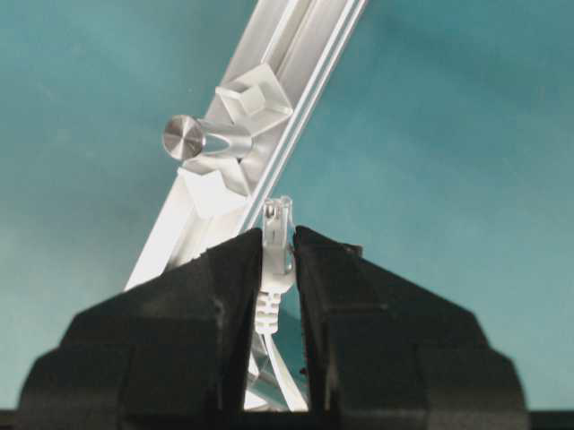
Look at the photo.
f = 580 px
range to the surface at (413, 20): 21.4 centimeters
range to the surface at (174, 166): 24.1 centimeters
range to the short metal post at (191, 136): 14.8 centimeters
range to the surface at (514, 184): 21.2 centimeters
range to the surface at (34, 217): 25.7 centimeters
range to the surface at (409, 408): 6.8 centimeters
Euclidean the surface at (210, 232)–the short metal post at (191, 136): 6.3 centimeters
